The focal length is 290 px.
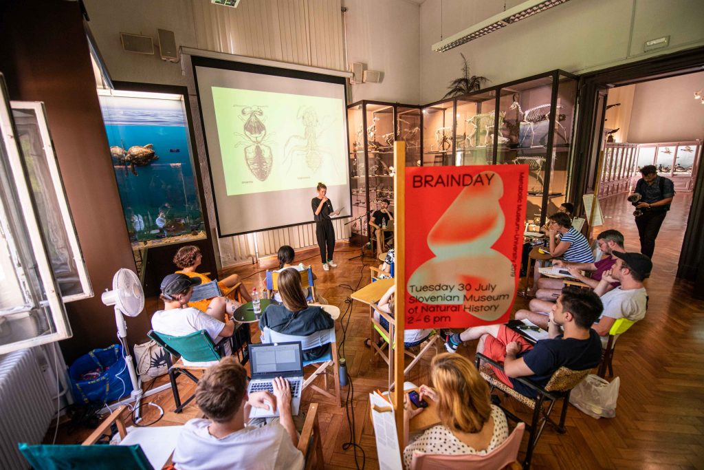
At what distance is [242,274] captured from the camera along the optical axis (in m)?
5.40

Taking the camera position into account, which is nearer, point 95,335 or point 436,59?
point 95,335

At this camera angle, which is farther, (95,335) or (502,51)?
(502,51)

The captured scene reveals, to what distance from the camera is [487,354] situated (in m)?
2.20

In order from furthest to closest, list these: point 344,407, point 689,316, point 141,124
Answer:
point 141,124 → point 689,316 → point 344,407

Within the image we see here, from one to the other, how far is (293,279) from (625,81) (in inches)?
226

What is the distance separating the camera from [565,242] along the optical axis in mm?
3549

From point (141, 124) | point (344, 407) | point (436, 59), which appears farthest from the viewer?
point (436, 59)

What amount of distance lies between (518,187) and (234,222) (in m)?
4.73

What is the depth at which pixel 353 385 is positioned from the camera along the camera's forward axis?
2654mm

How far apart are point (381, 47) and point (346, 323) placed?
632 centimetres

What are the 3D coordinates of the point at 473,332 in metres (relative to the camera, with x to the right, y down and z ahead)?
(1.09, 0.88, 2.66)

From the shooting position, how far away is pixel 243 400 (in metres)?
1.32

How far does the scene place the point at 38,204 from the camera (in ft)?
7.67

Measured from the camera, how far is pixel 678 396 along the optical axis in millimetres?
2367

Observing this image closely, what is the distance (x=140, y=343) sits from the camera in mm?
3043

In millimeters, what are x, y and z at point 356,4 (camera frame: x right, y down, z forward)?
(95, -4909, 6285)

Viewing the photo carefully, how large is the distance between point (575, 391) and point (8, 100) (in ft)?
13.4

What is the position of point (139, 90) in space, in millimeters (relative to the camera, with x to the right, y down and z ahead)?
(-2863, -1949, 3980)

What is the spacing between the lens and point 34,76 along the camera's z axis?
2.39 m

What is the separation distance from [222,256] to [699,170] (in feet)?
23.9

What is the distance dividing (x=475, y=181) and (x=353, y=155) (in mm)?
5611

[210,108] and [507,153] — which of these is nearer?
[210,108]
